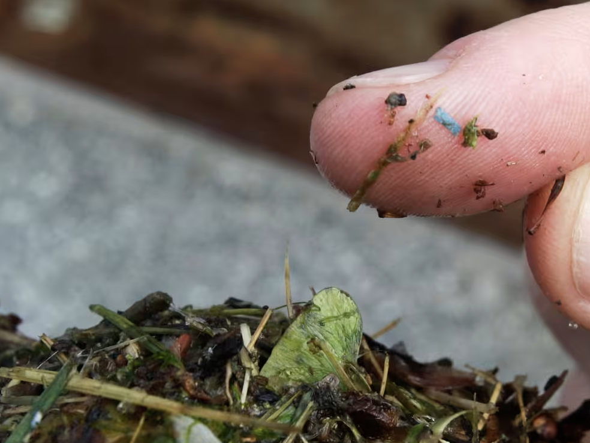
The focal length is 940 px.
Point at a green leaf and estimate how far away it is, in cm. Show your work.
Location: (313, 331)
Edges: (271, 387), (355, 303)
Size in the image = sqrt((355 - 271)^2 + (387 - 303)^2) = 119 px
Real size ≈ 1.3 cm
Depth = focal length * real size / size in the image = 940 * 1.3 / 119 = 10.3 cm
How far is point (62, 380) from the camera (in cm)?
9.7
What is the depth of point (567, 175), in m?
0.132
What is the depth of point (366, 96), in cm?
12.3
